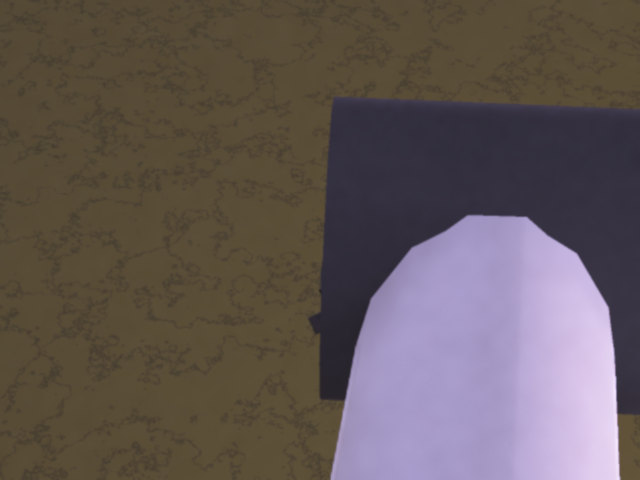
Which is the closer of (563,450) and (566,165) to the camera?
(563,450)

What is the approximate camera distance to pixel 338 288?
461 mm

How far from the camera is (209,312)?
1.949 meters

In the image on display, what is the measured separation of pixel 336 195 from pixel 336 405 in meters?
1.384

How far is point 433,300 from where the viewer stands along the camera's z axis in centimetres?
43.0

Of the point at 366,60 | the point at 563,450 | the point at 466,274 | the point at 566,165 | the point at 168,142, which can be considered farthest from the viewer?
the point at 366,60

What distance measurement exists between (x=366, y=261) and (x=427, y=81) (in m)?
1.907

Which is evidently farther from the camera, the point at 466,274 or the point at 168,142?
the point at 168,142

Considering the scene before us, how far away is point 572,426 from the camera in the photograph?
0.391 metres

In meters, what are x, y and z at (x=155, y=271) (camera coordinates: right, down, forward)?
(-0.229, 0.044, 2.006)

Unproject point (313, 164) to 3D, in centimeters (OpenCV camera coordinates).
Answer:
(-1.0, -11.5, 218.3)

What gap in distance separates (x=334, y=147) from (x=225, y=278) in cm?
153.4

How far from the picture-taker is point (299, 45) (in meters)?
2.413

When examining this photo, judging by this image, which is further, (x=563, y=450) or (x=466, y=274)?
(x=466, y=274)

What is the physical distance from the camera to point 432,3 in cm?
251.1

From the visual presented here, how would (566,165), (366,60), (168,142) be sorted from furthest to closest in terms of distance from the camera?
(366,60)
(168,142)
(566,165)

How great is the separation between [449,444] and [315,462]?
4.611ft

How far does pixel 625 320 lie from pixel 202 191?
169.9 cm

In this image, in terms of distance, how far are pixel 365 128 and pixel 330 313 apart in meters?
0.064

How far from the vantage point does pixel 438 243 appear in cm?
45.4

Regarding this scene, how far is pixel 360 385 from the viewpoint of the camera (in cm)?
42.3

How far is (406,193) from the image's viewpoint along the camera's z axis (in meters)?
0.463

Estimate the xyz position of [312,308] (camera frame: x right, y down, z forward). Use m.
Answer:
(-0.010, 0.093, 1.956)
